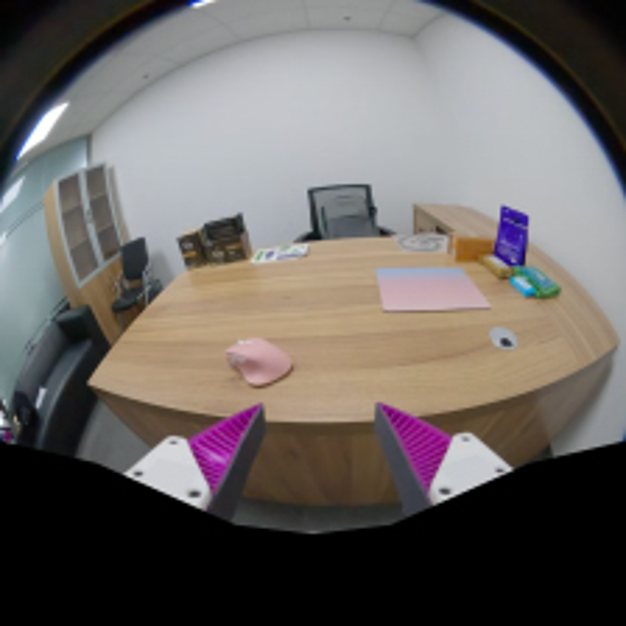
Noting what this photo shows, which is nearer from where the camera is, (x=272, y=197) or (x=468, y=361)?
(x=468, y=361)

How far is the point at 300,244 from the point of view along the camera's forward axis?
3.019 feet

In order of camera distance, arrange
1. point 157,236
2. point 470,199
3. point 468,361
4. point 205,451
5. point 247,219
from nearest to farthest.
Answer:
point 205,451, point 468,361, point 470,199, point 247,219, point 157,236

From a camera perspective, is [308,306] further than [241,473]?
Yes

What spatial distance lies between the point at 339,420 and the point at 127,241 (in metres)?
3.100

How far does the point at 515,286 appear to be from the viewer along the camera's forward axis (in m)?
0.480

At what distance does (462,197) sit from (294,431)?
2.228 meters

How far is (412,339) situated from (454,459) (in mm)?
356

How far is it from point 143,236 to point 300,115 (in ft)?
6.834

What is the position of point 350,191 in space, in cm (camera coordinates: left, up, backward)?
(-25.2, 81.9, -150.5)

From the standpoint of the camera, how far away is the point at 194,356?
449mm

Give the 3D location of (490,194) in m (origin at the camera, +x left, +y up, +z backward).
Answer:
(-1.149, 0.767, -1.120)

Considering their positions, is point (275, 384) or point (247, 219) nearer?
point (275, 384)

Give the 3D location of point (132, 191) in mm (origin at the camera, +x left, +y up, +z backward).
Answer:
(2030, 1357, -1891)

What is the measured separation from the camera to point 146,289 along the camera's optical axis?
212.3 centimetres

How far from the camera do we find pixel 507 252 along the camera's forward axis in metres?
0.571

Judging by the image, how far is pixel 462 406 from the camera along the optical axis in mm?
275

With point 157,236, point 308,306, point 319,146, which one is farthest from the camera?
point 157,236

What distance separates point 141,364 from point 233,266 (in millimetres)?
497

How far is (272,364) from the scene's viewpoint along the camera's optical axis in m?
0.385

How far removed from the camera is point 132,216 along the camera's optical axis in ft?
6.757

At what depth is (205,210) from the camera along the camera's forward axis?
79.52 inches

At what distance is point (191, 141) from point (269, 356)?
233.4cm
